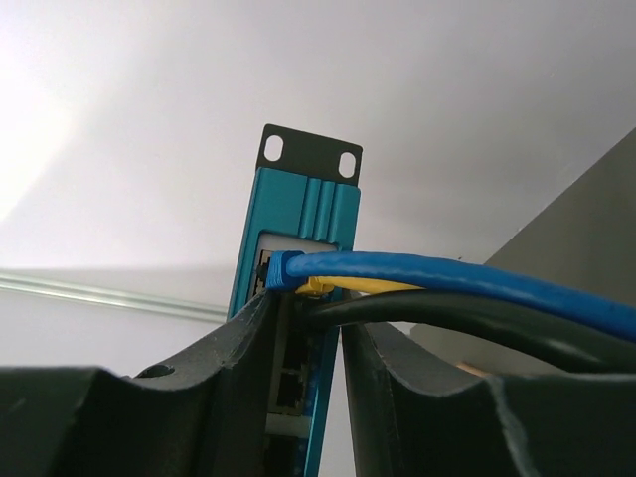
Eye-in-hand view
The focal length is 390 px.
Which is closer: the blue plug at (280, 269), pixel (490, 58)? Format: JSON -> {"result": "blue plug at (280, 269)"}
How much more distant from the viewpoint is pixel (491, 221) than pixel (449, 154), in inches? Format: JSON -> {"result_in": 3.3}
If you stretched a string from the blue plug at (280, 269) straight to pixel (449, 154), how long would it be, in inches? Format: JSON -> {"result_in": 12.8}
